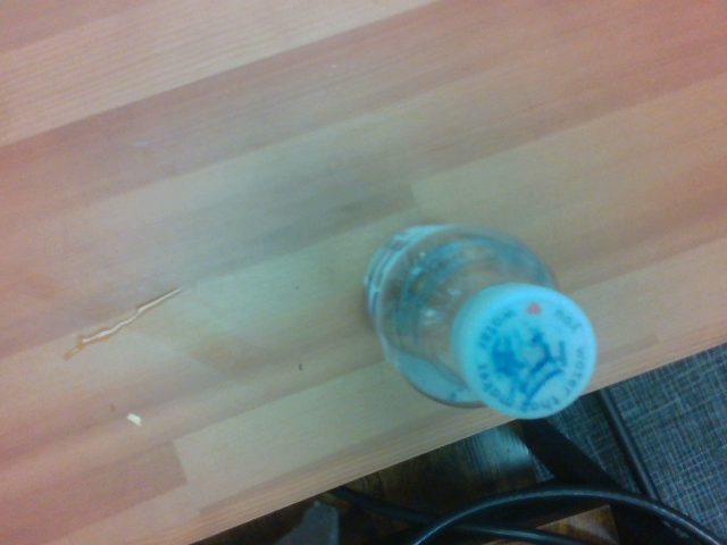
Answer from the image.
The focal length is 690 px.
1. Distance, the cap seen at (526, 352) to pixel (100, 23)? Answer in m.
0.289 m
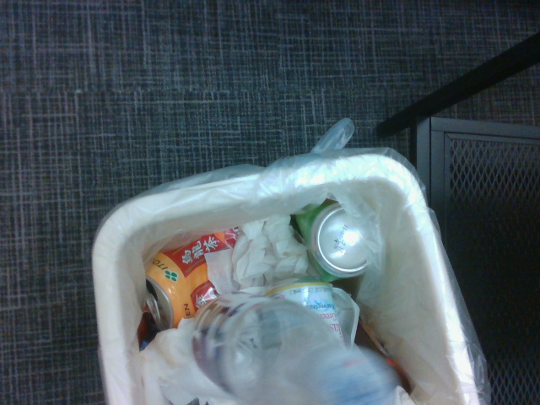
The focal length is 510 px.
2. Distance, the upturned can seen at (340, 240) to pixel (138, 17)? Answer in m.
0.325 m
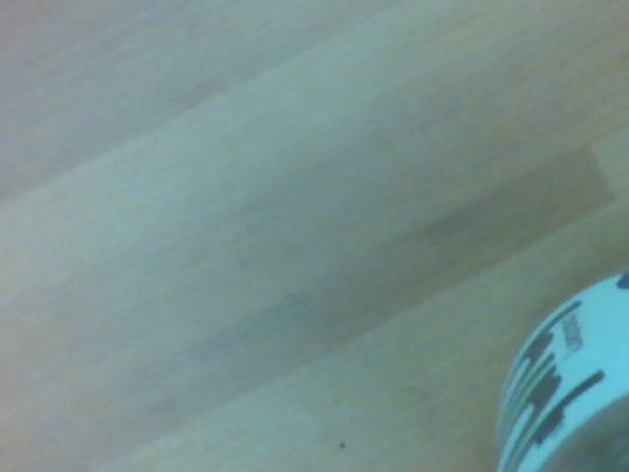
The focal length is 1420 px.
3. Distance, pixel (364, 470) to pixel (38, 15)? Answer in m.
0.115 m
